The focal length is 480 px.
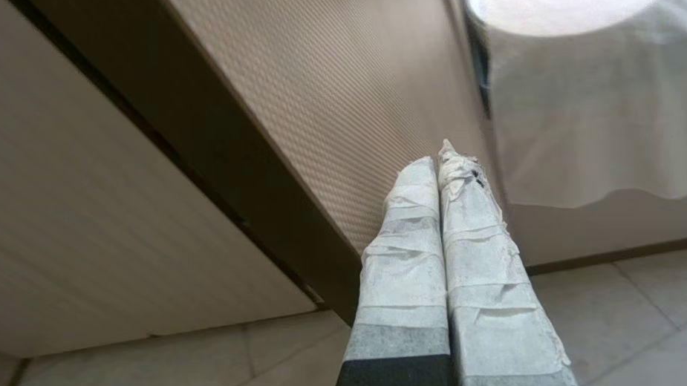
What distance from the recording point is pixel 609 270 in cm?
83.3

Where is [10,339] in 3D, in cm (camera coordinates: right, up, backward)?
(-77.8, -34.7, -121.6)

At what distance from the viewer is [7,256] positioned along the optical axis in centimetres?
92.0

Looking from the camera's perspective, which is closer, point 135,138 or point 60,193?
point 135,138

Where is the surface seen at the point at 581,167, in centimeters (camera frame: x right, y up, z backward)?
(33.0, 3.6, -62.9)

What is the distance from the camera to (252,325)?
3.707 feet

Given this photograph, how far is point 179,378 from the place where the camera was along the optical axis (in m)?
1.12

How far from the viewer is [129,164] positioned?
2.329ft

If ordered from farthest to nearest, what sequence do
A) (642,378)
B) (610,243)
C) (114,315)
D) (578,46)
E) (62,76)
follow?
(114,315)
(610,243)
(642,378)
(62,76)
(578,46)

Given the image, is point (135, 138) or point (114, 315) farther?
point (114, 315)

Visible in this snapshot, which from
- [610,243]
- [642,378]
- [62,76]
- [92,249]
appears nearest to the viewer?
[62,76]

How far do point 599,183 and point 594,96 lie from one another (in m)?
0.15

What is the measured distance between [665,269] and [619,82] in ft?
1.44

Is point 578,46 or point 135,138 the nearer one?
point 578,46

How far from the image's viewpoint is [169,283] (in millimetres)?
965

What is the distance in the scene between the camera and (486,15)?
59.5cm

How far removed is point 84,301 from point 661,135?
1.09m

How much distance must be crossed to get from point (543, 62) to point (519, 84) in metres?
0.04

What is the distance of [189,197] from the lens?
758 millimetres

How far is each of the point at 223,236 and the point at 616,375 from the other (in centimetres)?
68.3

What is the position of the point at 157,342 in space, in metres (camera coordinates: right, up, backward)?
(-0.451, -0.367, -1.224)

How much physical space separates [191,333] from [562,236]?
88.4cm

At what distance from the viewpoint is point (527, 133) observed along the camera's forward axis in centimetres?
61.1
